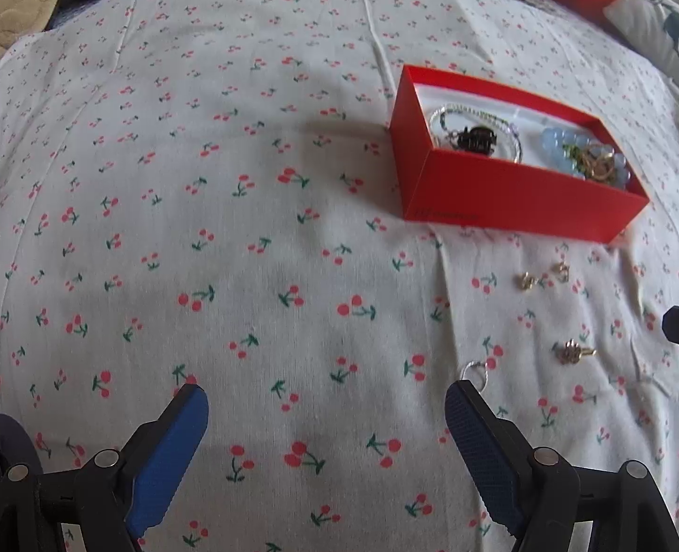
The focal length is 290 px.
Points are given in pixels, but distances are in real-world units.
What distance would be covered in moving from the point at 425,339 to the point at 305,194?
0.10 m

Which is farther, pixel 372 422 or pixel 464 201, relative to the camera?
pixel 464 201

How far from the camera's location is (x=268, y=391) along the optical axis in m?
0.15

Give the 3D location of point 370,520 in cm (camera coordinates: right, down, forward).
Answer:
(1.4, 10.4, 12.1)

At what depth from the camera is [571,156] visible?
197 mm

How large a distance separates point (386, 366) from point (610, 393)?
5.78 inches

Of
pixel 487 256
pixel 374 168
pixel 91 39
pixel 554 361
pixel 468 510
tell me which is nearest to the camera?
pixel 468 510

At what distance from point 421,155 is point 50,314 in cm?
23.5

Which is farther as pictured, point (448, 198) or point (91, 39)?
point (91, 39)

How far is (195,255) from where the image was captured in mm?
174

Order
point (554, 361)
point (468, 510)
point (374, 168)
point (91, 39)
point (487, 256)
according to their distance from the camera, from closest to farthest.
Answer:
point (468, 510)
point (554, 361)
point (487, 256)
point (374, 168)
point (91, 39)

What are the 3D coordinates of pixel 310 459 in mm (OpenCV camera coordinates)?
(-12, 80, 136)

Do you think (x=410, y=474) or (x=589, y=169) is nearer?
(x=410, y=474)

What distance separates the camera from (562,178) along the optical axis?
0.16m

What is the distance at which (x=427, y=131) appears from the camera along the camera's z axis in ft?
0.53

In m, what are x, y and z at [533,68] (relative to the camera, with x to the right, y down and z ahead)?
(0.246, -0.262, 0.327)

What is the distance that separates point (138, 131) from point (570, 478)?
0.31 m

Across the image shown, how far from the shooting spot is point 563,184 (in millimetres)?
166

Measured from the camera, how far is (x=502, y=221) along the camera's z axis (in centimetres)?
20.0

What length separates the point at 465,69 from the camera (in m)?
0.28

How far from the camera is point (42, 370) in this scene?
0.460ft

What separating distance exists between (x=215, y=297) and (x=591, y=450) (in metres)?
0.22

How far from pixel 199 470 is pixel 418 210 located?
17.8 cm
